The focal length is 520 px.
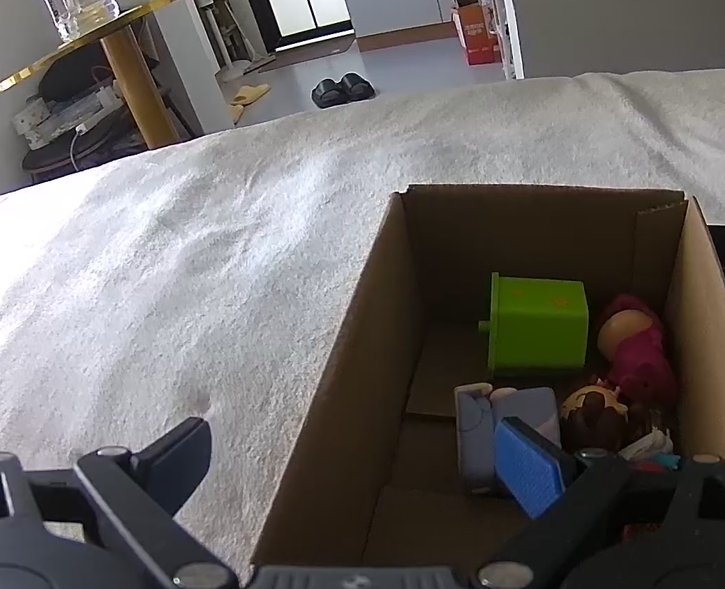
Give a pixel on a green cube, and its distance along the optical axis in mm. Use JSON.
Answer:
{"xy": [539, 325], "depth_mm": 216}

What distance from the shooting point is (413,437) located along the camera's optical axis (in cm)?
23.8

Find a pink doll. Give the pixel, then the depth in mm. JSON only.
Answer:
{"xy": [637, 349], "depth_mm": 202}

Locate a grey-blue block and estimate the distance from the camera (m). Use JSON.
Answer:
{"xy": [476, 436], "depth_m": 0.192}

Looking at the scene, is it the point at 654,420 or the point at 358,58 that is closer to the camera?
the point at 654,420

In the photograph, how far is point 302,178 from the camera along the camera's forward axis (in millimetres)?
530

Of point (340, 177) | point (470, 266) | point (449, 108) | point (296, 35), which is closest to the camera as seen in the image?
point (470, 266)

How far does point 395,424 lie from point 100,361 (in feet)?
0.828

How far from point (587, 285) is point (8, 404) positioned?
437mm

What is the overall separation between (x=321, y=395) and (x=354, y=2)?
2600 mm

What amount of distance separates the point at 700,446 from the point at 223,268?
37.1cm

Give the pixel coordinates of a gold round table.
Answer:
(110, 39)

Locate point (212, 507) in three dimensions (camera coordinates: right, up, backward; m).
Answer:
(-0.076, -0.108, -0.240)

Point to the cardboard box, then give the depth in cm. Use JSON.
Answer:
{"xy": [361, 325], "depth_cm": 19.4}

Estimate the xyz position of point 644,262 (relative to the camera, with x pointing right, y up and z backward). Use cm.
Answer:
(13.5, 1.6, -22.2)

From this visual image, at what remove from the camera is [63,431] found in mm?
315

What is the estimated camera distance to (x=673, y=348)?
8.36 inches

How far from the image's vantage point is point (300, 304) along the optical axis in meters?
0.355

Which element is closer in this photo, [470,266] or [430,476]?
[430,476]

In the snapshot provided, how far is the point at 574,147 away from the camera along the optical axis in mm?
443

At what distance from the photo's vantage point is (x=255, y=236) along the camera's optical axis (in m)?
0.460

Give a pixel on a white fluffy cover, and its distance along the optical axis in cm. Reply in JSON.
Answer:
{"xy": [117, 311], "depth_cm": 41.5}

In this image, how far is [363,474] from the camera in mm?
197
